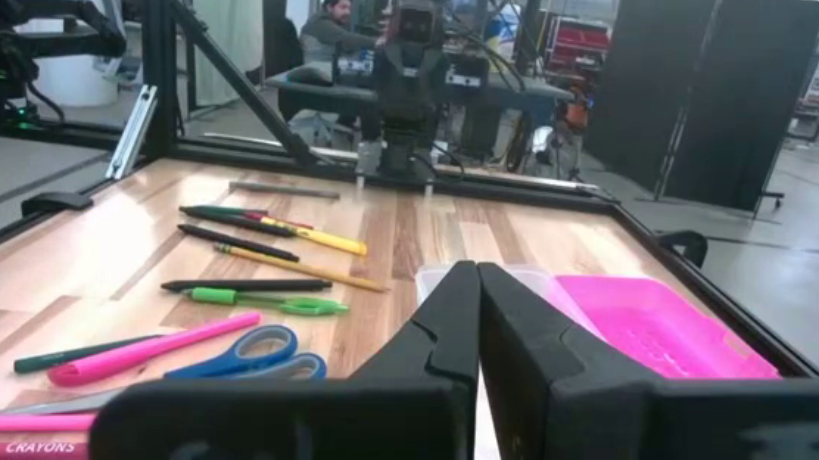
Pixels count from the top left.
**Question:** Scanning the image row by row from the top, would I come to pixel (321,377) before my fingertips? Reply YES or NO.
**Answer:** NO.

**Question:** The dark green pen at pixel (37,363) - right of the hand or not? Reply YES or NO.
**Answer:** NO.

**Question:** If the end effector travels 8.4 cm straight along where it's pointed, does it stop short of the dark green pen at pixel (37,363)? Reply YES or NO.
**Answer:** YES.

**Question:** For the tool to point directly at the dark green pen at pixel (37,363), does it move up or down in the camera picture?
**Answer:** Down.

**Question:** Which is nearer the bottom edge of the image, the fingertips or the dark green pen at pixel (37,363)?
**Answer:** The dark green pen at pixel (37,363).

